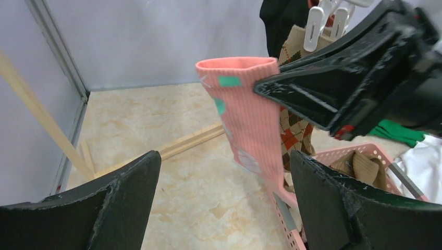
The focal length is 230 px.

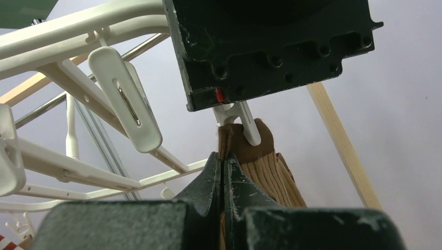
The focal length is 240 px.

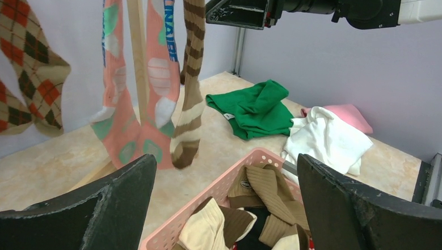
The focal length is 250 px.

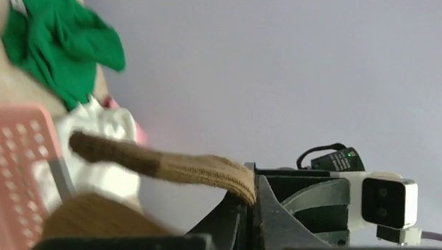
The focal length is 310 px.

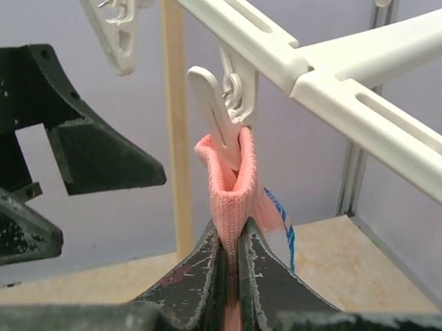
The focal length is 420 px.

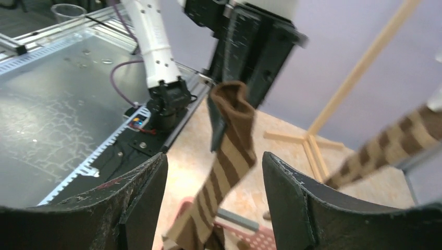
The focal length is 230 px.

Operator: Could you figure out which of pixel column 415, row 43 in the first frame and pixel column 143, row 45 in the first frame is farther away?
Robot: My answer is pixel column 143, row 45 in the first frame.
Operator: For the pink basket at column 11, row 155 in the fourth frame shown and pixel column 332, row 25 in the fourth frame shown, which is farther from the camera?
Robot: Looks like pixel column 332, row 25 in the fourth frame shown.
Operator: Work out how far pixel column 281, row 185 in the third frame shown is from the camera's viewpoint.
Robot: Its depth is about 48.2 cm.
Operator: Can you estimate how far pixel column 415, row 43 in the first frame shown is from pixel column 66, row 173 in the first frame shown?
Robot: Estimated: 66.8 cm.
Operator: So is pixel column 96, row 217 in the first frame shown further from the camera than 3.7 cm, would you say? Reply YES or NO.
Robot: YES
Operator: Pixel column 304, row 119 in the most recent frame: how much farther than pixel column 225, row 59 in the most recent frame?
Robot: Pixel column 304, row 119 in the most recent frame is farther by 60.7 cm.
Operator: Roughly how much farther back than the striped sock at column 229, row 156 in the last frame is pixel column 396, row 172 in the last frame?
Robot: 56.5 cm.
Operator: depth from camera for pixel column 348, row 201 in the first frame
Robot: The camera is 7.9 cm from pixel column 348, row 201 in the first frame.
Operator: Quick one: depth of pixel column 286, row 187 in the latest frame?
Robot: Approximately 10.0 cm.
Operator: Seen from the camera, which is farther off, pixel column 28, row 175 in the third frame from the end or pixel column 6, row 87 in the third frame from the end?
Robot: Pixel column 6, row 87 in the third frame from the end is deeper.
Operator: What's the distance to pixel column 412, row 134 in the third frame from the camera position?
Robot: The camera is 69.7 cm from pixel column 412, row 134 in the third frame.
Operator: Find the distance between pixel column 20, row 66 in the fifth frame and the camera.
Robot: I'd estimate 26.5 cm.
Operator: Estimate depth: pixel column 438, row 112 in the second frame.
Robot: 36.4 cm from the camera.
